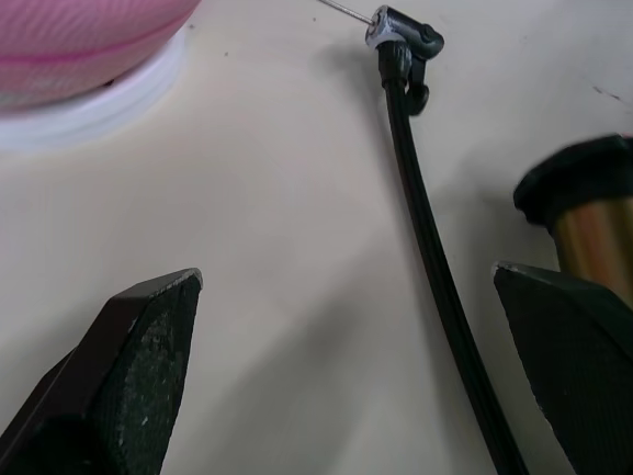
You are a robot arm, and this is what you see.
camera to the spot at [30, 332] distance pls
11.9 centimeters
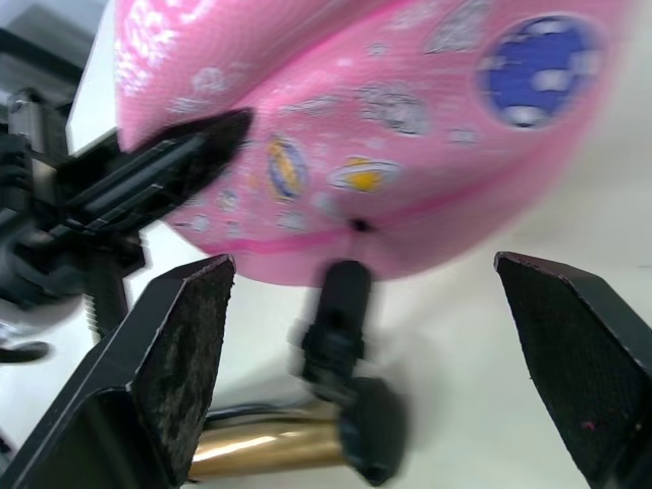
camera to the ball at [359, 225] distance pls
13.8 centimeters
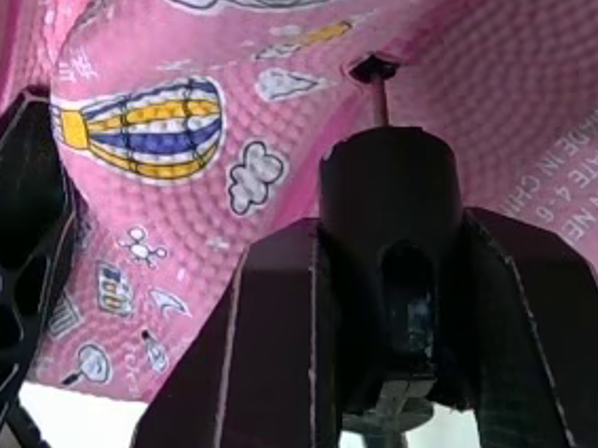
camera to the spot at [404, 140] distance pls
9.9 centimeters
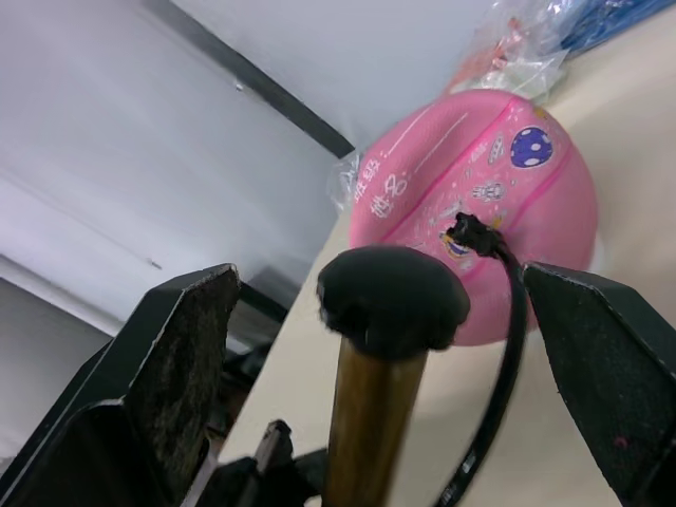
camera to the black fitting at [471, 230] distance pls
21.5 centimeters
